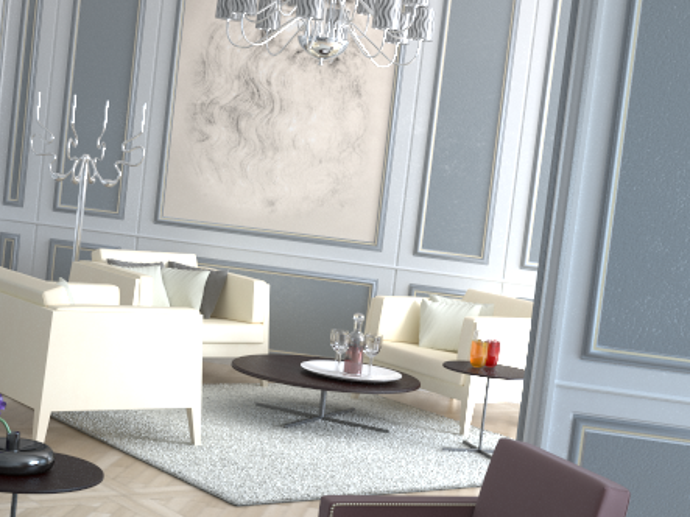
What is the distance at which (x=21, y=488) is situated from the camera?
316cm

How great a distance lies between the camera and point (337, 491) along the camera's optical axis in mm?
5065

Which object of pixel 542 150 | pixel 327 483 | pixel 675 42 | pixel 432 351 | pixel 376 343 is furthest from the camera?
pixel 542 150

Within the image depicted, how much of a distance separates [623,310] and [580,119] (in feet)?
1.82

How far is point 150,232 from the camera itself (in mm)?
7770

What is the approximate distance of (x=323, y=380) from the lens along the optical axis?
20.1 ft

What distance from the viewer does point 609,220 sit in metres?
3.87

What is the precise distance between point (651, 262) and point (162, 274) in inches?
149

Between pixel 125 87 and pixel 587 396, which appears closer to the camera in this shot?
pixel 587 396

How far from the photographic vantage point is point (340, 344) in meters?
6.23

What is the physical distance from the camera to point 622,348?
390 centimetres

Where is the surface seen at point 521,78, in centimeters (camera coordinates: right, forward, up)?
(95, 748, 97)

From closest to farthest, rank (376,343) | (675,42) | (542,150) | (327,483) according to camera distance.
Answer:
1. (675,42)
2. (327,483)
3. (376,343)
4. (542,150)

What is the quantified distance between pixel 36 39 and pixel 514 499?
17.9 feet

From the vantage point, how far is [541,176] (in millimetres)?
7498

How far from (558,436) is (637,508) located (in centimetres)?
30

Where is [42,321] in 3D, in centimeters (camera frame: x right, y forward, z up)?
(-113, 518, -24)

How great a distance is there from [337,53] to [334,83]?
1410 millimetres

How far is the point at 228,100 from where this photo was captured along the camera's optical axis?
7673 millimetres

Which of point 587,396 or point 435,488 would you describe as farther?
point 435,488

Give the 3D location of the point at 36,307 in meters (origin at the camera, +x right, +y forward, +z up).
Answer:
(-1.17, 5.23, -0.19)

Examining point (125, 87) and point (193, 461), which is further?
point (125, 87)

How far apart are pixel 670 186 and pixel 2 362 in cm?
280
